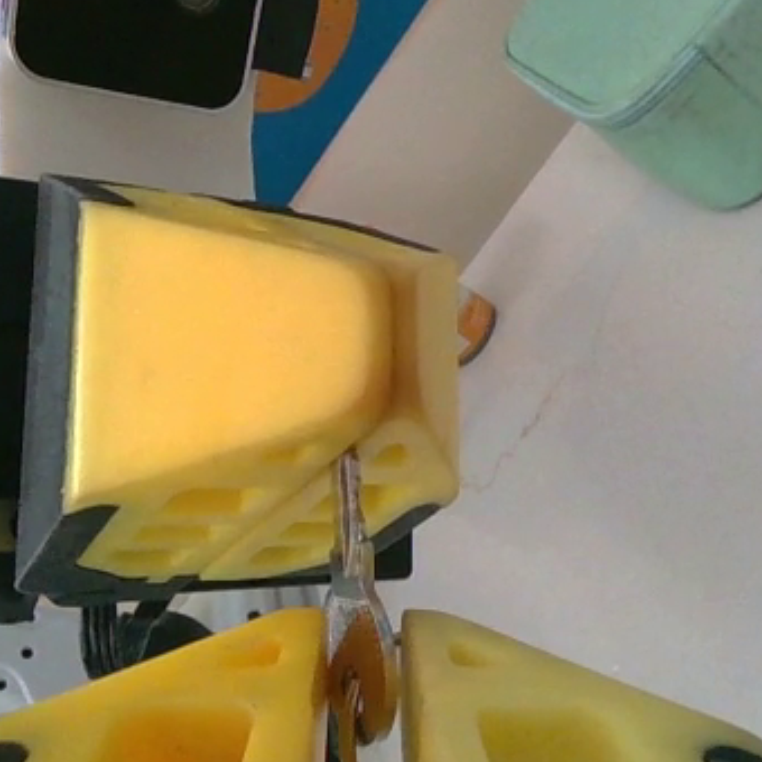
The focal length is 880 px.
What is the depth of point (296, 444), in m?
0.084
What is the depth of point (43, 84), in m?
0.158
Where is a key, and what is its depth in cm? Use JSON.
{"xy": [364, 673], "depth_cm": 8.3}
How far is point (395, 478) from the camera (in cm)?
10.1
